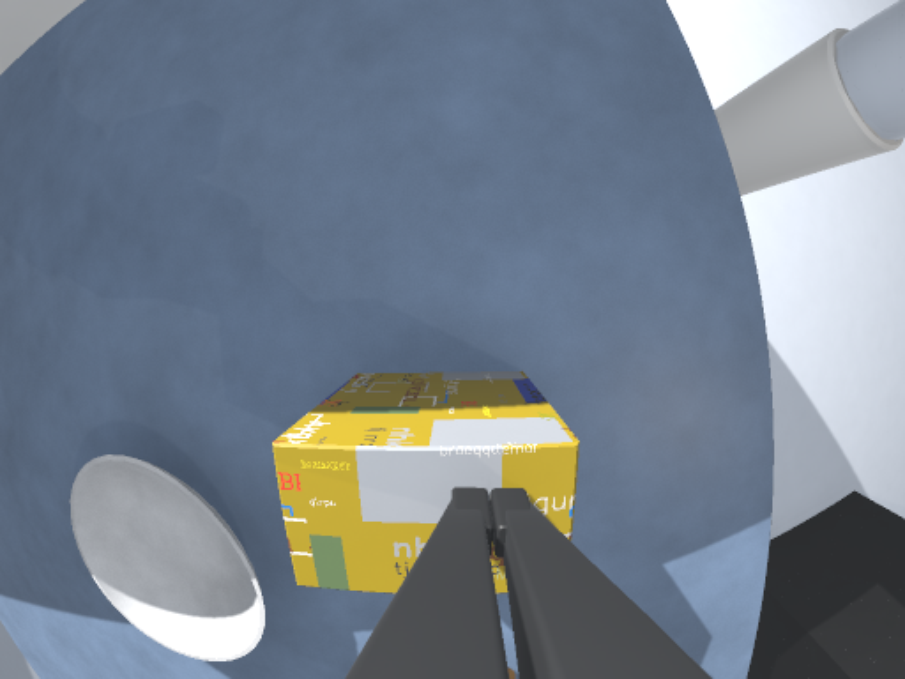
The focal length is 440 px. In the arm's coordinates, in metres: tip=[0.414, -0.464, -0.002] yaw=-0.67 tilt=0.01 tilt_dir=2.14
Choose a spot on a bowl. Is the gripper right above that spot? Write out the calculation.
Bowl: at (167, 559)
Going straight down, the gripper lands at: (488, 500)
Error right in the picture ≈ -0.185 m
Error up in the picture ≈ -0.119 m
Picture right, in the arm's axes = (cos(yaw), sin(yaw)) = (cos(-0.67), sin(-0.67)) = (0.784, -0.621)
Picture up, in the arm's axes = (-sin(yaw), cos(yaw)) = (0.621, 0.784)
Move = error right × picture right + error up × picture up = -0.185 × (0.784, -0.621) + (-0.119) × (0.621, 0.784) = (-0.219, 0.022) m
Goal = tip + move = (0.414, -0.464) + (-0.219, 0.022) = (0.195, -0.442) m
Length of the move = √((-0.219)² + 0.022²) = 0.220 m
Lined up (within 0.02 m)? 0.220 ≥ 0.02, so no
